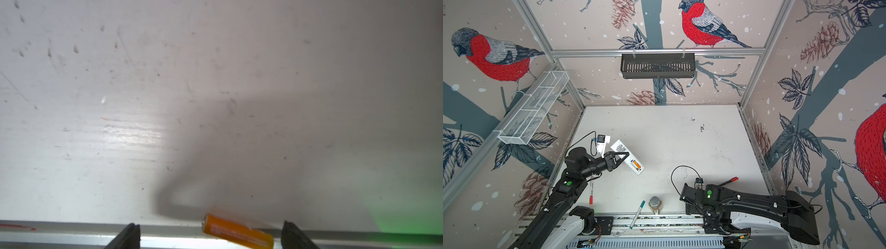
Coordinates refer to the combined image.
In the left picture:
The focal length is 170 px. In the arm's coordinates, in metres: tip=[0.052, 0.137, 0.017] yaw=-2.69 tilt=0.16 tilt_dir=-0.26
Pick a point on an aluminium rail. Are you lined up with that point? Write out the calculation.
Aluminium rail: at (47, 247)
Going straight down, the gripper lands at: (211, 220)
Error right in the image ~ -0.120 m
Error up in the image ~ -0.037 m
Image right, in the arm's axes = (cos(yaw), sin(yaw)) = (cos(-2.69), sin(-2.69)) = (-0.900, -0.436)
Image up, in the arm's axes = (-sin(yaw), cos(yaw)) = (0.436, -0.900)
Move = error right * image right + error up * image up = -0.120 * (-0.900, -0.436) + (-0.037) * (0.436, -0.900) = (0.092, 0.086) m
Goal = tip + move = (0.052, 0.137) + (0.092, 0.086) = (0.144, 0.223) m
Length of the move = sqrt(0.092**2 + 0.086**2) = 0.126 m
Lined up (within 0.02 m)? 0.126 >= 0.02, so no
